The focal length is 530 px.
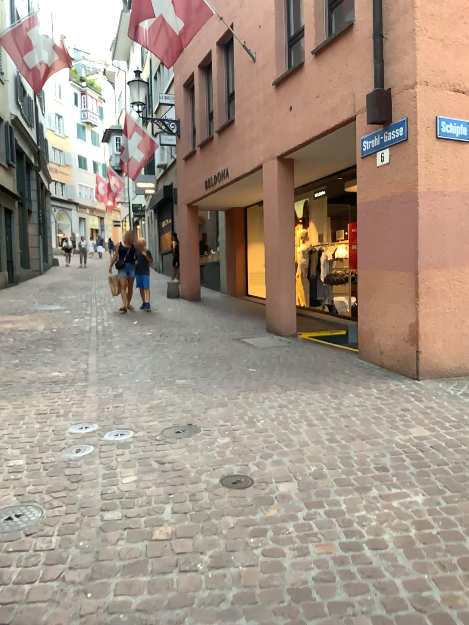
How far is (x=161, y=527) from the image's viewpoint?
97.1 inches

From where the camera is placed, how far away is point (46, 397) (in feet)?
14.8

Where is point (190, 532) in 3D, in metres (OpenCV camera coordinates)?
(-0.20, 1.04, 2.41)

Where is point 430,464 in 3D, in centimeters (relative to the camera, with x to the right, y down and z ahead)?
(115, 93, 308)

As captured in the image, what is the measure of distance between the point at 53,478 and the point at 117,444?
0.58 m

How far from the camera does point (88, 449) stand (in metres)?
3.44

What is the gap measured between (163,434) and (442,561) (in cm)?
208

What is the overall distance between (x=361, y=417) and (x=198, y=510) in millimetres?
1778

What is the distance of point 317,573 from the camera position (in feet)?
6.78

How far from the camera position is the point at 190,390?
4.82 metres

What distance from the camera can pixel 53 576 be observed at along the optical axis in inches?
83.2

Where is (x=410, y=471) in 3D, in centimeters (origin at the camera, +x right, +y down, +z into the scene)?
(101, 94, 299)

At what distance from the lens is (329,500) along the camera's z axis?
105 inches

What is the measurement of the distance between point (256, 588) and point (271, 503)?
0.68 metres

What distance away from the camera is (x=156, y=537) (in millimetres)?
2383

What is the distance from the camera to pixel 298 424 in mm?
3846
